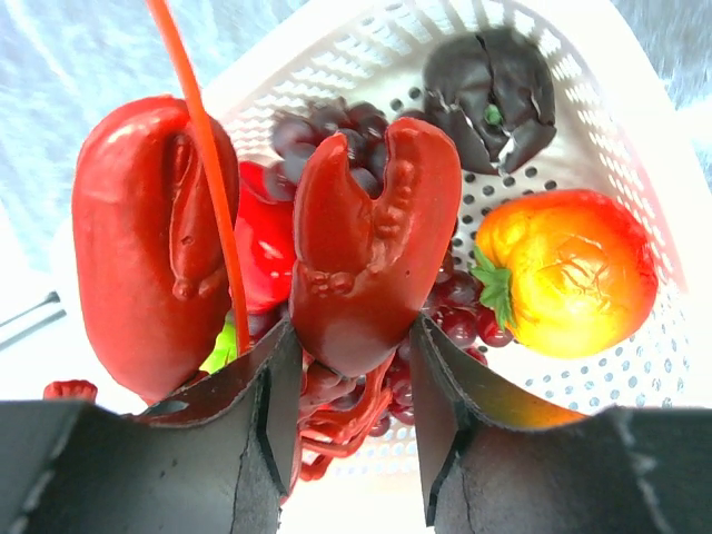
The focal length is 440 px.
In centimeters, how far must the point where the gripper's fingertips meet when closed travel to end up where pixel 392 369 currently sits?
9.1

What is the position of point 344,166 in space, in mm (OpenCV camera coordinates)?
(-4, -24, 101)

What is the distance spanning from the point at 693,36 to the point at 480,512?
21.6 cm

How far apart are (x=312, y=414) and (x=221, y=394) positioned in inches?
3.37

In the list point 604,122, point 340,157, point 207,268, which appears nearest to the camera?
point 340,157

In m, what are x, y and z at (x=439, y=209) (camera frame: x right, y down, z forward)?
(0.021, -0.016, 0.115)

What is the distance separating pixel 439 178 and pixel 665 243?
10.0 cm

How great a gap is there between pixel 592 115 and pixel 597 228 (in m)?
0.045

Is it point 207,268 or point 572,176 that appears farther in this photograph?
point 572,176

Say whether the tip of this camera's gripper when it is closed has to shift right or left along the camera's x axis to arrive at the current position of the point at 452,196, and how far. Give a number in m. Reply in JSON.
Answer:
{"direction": "right", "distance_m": 0.026}

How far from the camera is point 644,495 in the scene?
32mm

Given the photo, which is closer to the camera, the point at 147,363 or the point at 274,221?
the point at 147,363

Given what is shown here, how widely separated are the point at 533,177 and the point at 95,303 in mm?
203

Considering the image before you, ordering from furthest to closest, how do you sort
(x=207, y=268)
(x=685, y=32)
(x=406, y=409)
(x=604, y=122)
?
(x=406, y=409)
(x=685, y=32)
(x=604, y=122)
(x=207, y=268)

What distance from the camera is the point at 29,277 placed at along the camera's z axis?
47.8cm

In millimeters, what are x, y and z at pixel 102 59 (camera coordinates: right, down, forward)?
(-183, -148, 304)

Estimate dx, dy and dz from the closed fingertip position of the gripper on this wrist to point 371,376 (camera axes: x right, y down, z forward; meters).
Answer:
(0.005, 0.023, 0.019)

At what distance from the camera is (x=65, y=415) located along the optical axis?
1.31 inches

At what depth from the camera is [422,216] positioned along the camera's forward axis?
0.370 ft

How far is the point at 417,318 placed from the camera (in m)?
0.135

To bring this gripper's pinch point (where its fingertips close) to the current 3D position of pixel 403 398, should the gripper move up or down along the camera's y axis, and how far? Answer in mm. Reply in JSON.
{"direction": "down", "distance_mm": 53}

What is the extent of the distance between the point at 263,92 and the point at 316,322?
0.362 feet

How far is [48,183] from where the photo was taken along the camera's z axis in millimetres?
388

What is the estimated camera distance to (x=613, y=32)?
123 millimetres

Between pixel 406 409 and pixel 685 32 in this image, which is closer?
pixel 685 32

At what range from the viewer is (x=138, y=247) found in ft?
0.377

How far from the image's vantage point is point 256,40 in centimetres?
25.5
